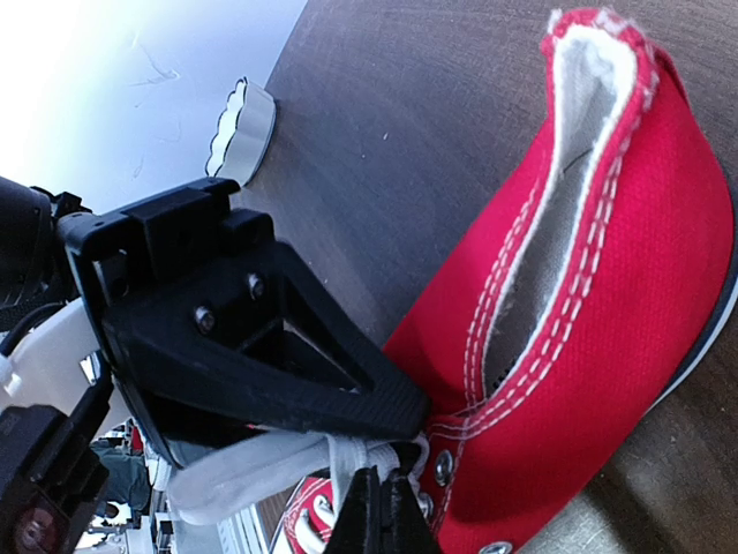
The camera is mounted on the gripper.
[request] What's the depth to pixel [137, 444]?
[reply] 77.1 centimetres
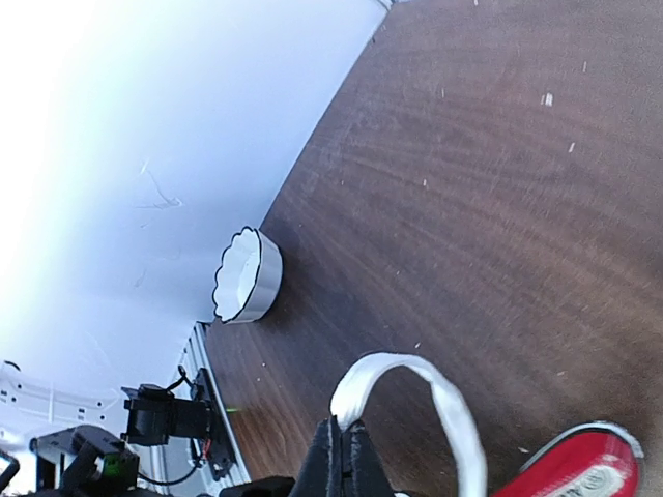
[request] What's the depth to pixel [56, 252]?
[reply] 48.0 centimetres
